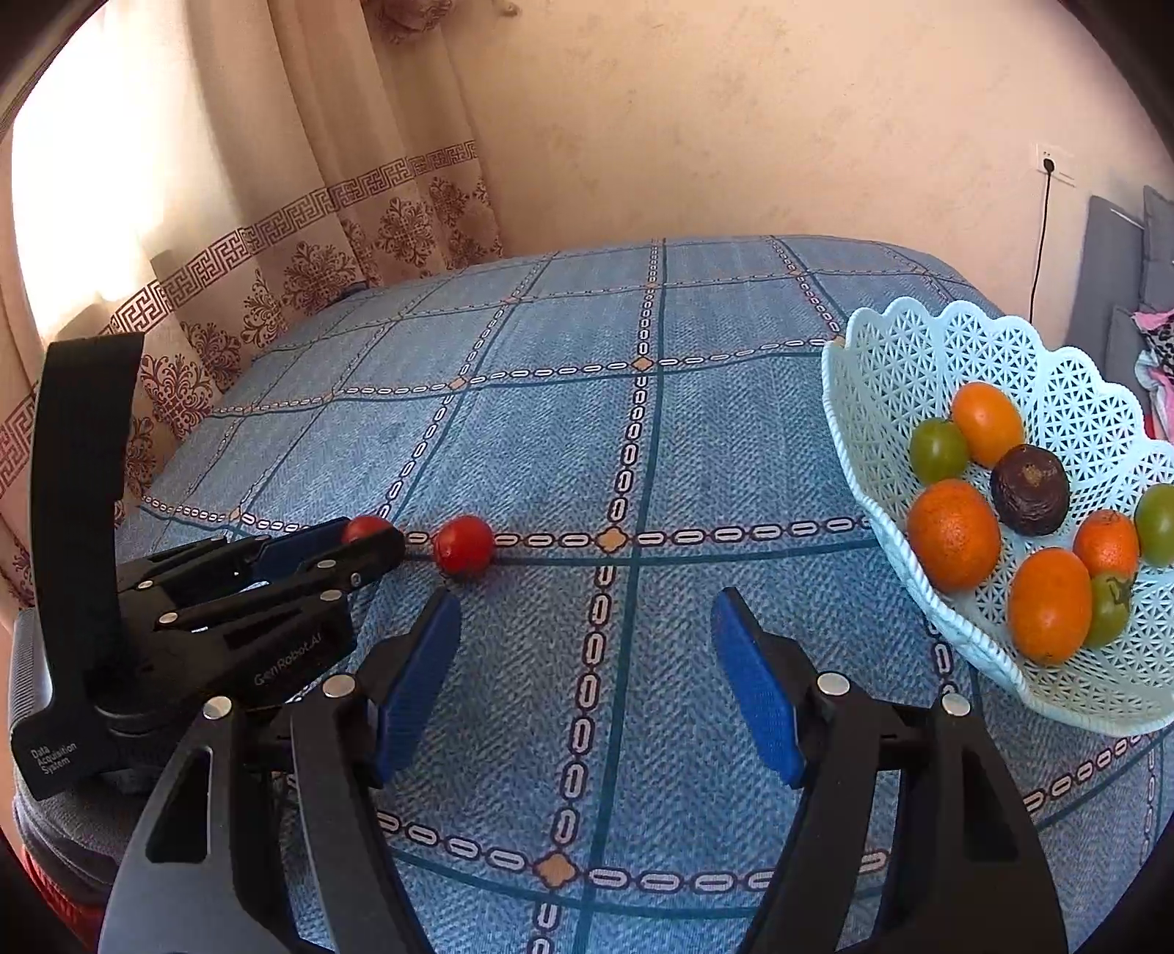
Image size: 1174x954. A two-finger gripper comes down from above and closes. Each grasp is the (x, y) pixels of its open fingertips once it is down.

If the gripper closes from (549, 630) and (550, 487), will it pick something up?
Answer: No

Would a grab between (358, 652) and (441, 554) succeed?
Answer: No

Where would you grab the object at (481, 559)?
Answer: [[426, 590], [518, 525]]

